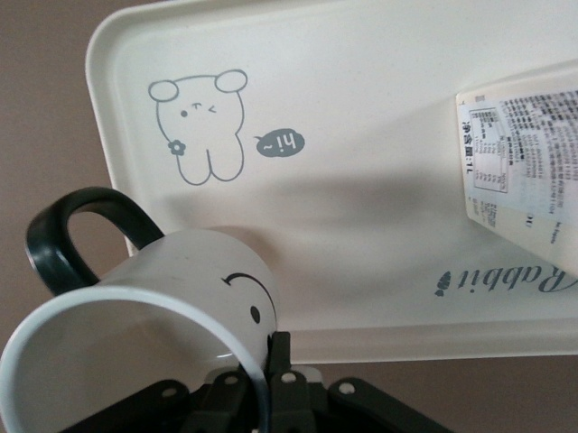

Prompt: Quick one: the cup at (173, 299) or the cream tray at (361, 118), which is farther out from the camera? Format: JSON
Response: {"estimate": "cream tray"}

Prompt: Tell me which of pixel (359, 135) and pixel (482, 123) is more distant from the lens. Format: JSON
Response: {"estimate": "pixel (359, 135)"}

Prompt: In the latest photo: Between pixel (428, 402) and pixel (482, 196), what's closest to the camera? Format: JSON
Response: {"estimate": "pixel (482, 196)"}

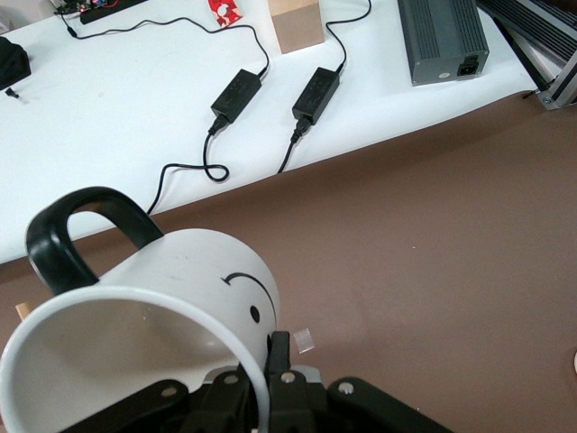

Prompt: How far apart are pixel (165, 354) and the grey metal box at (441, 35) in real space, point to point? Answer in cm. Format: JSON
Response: {"estimate_cm": 66.3}

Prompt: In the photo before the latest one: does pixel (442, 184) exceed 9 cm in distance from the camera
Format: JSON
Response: {"estimate": true}

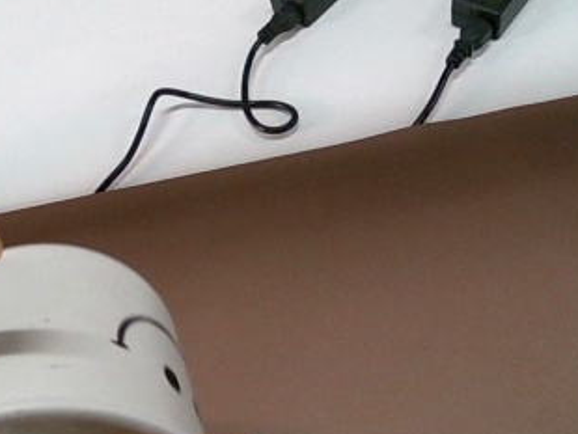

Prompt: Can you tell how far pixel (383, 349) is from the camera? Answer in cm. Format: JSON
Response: {"estimate_cm": 47.4}

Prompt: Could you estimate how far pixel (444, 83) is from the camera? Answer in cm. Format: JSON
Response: {"estimate_cm": 59.5}

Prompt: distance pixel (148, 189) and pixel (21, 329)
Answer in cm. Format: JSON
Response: {"estimate_cm": 41.3}

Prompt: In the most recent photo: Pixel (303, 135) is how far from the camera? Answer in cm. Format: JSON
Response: {"estimate_cm": 59.4}

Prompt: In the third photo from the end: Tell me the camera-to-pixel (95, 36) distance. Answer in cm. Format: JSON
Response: {"estimate_cm": 18.9}

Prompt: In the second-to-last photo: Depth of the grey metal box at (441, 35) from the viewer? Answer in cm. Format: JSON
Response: {"estimate_cm": 60.6}

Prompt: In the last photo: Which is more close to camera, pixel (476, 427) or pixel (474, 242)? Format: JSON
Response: {"estimate": "pixel (476, 427)"}

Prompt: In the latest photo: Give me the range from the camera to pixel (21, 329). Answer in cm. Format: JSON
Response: {"estimate_cm": 17.5}

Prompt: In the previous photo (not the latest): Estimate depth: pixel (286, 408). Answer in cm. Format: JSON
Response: {"estimate_cm": 9.5}

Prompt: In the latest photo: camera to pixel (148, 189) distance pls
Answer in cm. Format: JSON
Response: {"estimate_cm": 58.2}

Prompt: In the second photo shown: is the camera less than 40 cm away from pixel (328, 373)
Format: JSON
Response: {"estimate": false}

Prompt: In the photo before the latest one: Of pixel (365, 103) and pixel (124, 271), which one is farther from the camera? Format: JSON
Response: {"estimate": "pixel (365, 103)"}

